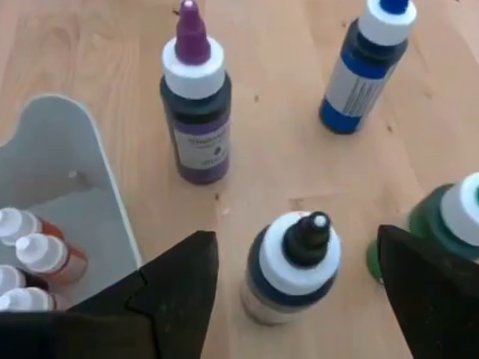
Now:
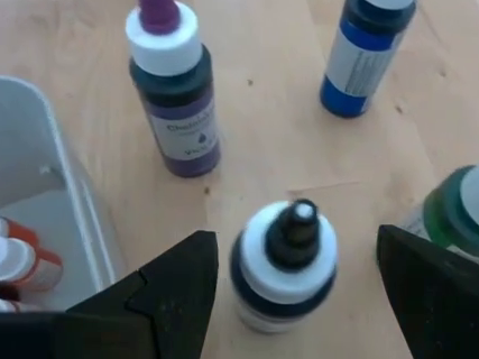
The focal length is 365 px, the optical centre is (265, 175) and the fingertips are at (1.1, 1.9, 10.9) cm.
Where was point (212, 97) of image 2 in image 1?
[229, 116]
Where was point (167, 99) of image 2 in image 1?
[191, 117]
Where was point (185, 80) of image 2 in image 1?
[208, 102]
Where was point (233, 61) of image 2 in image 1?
[241, 79]
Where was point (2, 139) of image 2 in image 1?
[43, 148]
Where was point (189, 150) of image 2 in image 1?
[204, 161]
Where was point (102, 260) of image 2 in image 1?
[137, 257]
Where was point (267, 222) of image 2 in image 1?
[286, 228]
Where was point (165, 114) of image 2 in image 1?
[187, 130]
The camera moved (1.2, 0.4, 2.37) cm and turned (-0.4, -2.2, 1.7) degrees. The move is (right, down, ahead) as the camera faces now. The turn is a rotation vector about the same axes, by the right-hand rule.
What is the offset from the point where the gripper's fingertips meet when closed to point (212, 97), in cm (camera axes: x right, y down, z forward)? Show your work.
Same point in image 1: (229, 116)
Lens distortion: small
With the camera's turn undone = (229, 116) rotated by (0.4, 2.2, -1.7) degrees = (241, 114)
Shift in x = 241 − 212 = 29 px
Pixels from centre = 241 − 265 = -24 px
Depth = (focal length × move right − pixels from centre × move ahead) / shift = (365 × 1.2 − (-24) × 2.37) / 29 = (438 − (-56.88)) / 29 = 494.88 / 29 = 17.1 cm
Right of the camera = (x − centre x) × depth / focal length = (212 − 265) × 17.1 / 365 = -2.5 cm
Down from the camera = (y − centre y) × depth / focal length = (97 − 175) × 17.1 / 365 = -3.7 cm
Offset = (right, down, depth) − fingertips = (-2.5, -3.7, 17.1) − (1.1, 1.9, 10.9) = (-3.6, -5.6, 6.2) cm
If I closed now, would that point be between the fingertips? no
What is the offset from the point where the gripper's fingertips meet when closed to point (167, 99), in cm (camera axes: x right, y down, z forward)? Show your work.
Same point in image 1: (191, 117)
Lens distortion: small
With the camera's turn undone = (191, 117) rotated by (0.4, 2.2, -1.7) degrees = (204, 117)
Shift in x = 204 − 167 = 37 px
Pixels from centre = 204 − 265 = -61 px
Depth = (focal length × move right − pixels from centre × move ahead) / shift = (365 × 1.2 − (-61) × 2.37) / 37 = (438 − (-144.57)) / 37 = 582.57 / 37 = 15.7 cm
Right of the camera = (x − centre x) × depth / focal length = (167 − 265) × 15.7 / 365 = -4.2 cm
Down from the camera = (y − centre y) × depth / focal length = (99 − 175) × 15.7 / 365 = -3.3 cm
Offset = (right, down, depth) − fingertips = (-4.2, -3.3, 15.7) − (1.1, 1.9, 10.9) = (-5.3, -5.2, 4.8) cm
If I closed now, would that point be between the fingertips? no
